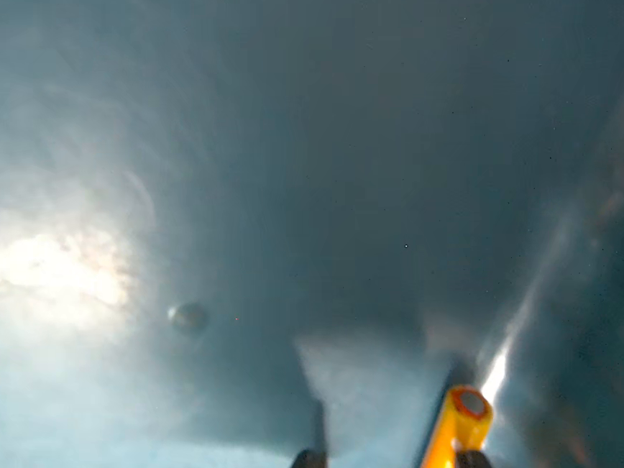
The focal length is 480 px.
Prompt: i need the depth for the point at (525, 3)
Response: 6.6 cm

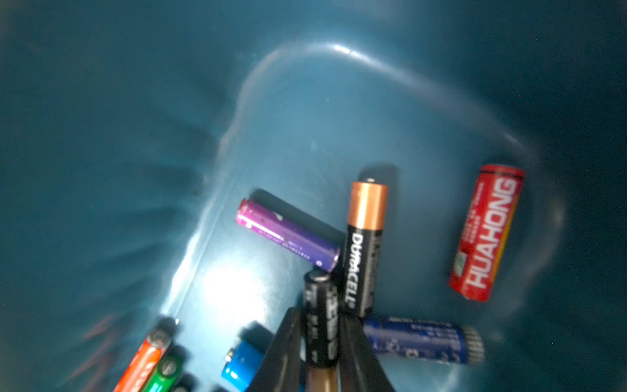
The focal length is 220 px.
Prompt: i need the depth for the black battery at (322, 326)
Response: 8.2 cm

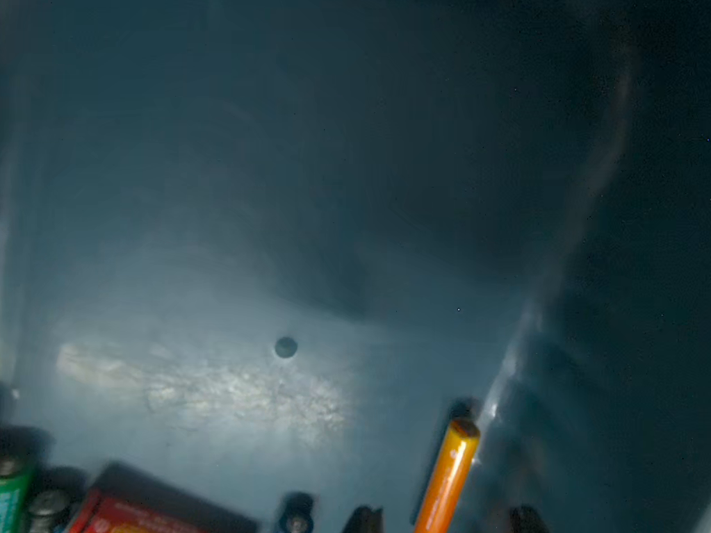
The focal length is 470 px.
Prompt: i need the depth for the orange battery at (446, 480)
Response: 14.1 cm

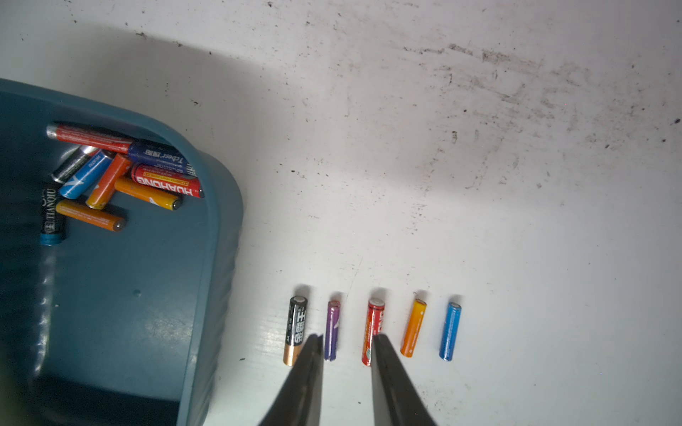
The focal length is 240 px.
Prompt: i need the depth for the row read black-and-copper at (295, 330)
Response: 18.1 cm

